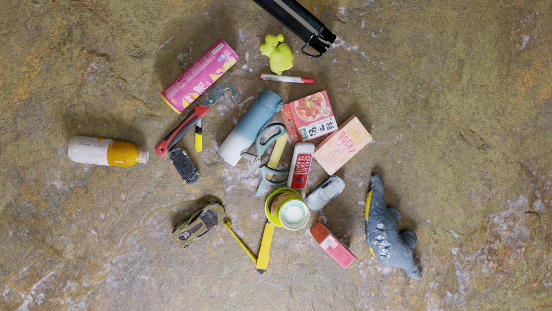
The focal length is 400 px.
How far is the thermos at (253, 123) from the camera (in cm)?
103.8
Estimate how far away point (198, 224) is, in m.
1.05
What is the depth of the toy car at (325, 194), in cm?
110.3
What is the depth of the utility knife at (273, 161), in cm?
108.2
